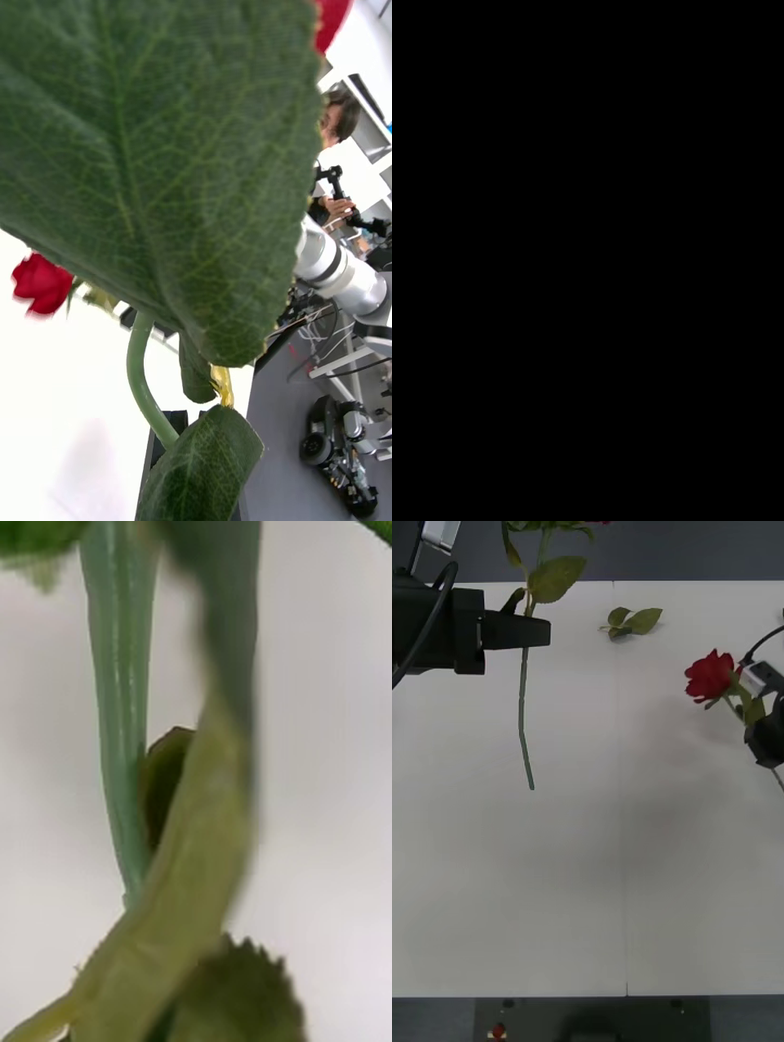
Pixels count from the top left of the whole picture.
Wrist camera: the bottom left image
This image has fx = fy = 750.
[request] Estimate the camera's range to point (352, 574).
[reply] ~5.5 inches
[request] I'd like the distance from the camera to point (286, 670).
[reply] ~5.6 inches
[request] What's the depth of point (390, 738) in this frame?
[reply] ~5.6 inches
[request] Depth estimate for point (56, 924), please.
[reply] ~5.7 inches
